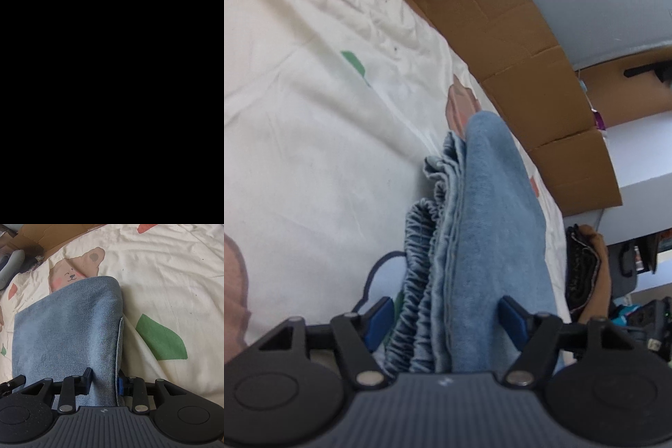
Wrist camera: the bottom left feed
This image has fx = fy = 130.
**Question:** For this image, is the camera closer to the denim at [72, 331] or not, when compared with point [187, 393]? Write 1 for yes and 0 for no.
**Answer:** 0

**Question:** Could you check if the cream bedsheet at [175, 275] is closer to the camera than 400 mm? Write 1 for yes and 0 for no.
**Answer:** 1

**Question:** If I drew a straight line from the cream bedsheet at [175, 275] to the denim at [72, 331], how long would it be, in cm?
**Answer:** Around 16.4 cm.

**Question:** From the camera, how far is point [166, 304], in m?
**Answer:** Its depth is about 0.156 m.

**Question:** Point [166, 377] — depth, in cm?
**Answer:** Approximately 13.3 cm.

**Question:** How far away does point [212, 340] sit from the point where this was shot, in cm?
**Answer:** It's roughly 11.8 cm from the lens.

